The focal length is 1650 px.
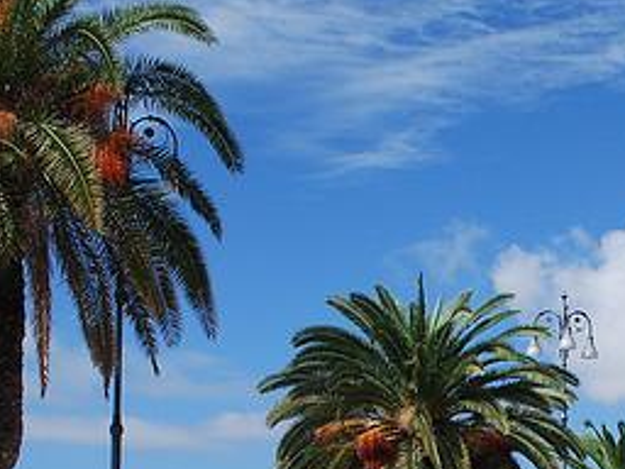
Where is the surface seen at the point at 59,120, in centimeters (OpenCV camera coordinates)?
(-350, -157, 2367)

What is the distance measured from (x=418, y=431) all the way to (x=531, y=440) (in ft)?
10.4

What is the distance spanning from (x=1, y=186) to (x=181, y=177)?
3.24 m

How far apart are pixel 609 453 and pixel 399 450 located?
14080 millimetres

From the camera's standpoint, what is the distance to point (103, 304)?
25484mm

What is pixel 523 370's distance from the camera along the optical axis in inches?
1328

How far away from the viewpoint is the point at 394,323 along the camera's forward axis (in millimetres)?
33200

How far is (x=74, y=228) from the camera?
973 inches

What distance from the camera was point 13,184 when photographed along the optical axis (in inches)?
934

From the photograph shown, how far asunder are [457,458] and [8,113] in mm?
12451

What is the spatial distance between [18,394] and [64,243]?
90.9 inches

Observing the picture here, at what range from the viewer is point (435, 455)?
1224 inches

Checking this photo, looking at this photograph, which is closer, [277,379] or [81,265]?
[81,265]

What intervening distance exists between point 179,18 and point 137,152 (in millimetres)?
2092

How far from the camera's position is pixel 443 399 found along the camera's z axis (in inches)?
1290

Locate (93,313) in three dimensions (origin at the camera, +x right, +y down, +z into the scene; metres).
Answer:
(-3.28, 1.21, 25.41)

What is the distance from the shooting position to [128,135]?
24276 millimetres

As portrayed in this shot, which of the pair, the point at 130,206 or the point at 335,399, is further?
the point at 335,399

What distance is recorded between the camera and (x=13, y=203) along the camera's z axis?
2366cm

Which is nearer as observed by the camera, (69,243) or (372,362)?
(69,243)

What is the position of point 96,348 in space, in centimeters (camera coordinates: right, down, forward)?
(-328, 174, 2563)
